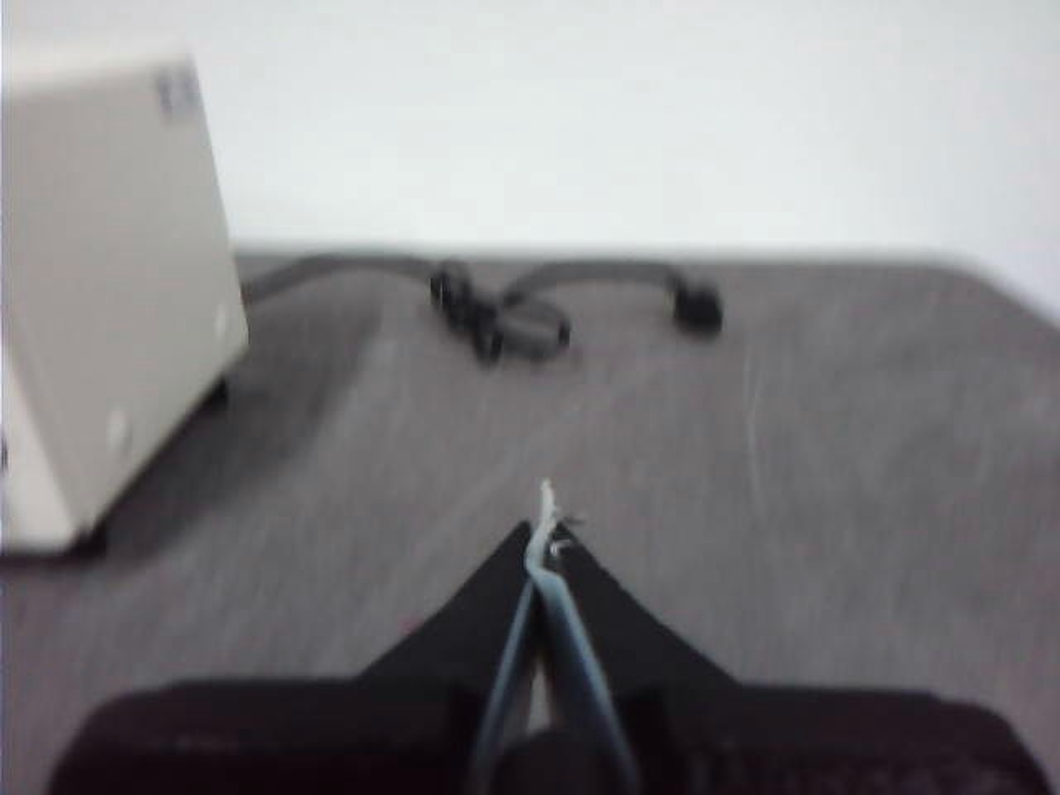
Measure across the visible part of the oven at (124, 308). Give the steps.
Real size: about 18.9 cm
Endpoints: (124, 60), (124, 492)
Size in the image = 492 - 60 = 432 px
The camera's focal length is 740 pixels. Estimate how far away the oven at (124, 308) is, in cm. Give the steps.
Depth = focal length * real size / size in the image = 740 * 18.9 / 432 = 32.4 cm
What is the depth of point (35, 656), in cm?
28.4
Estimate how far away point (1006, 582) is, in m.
0.33
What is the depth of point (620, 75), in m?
0.67
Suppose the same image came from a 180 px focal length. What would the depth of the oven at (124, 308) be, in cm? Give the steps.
Depth = focal length * real size / size in the image = 180 * 18.9 / 432 = 7.9 cm
